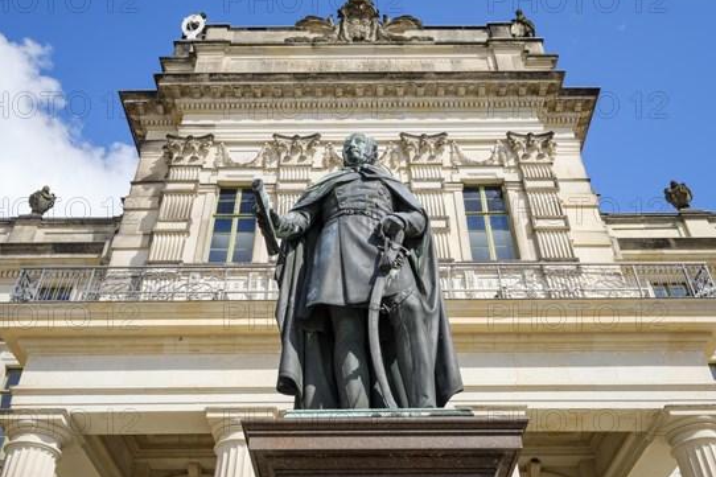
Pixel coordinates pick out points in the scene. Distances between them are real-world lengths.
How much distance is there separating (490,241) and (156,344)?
7.91 metres

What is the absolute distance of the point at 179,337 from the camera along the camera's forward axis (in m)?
13.0

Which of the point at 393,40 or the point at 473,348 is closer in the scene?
the point at 473,348

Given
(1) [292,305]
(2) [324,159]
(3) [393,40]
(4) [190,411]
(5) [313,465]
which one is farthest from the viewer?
(3) [393,40]

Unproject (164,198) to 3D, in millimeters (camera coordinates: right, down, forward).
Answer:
(-4683, -959, 17056)

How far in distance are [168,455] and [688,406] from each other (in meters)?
10.5

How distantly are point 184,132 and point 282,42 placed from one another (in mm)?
4584

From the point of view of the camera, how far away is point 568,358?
505 inches

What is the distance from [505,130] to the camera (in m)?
18.8

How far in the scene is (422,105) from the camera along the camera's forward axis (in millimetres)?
19247

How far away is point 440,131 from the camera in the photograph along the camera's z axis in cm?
1872

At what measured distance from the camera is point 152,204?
17.7 metres

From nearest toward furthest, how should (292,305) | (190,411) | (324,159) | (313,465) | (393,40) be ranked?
(313,465)
(292,305)
(190,411)
(324,159)
(393,40)

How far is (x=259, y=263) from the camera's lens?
14.9 m

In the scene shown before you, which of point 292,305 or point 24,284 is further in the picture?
point 24,284

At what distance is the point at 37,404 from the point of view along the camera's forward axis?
472 inches

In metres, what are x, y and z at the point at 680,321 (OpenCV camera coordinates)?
(5.82, 1.50, 12.75)

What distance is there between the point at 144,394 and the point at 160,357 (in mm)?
767

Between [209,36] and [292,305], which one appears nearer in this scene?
[292,305]

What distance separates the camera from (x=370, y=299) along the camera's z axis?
4.92 meters

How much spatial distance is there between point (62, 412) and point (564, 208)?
1190 centimetres

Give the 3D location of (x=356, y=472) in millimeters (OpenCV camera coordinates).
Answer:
(-12, 1366, 4109)

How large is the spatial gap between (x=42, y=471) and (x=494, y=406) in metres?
7.53
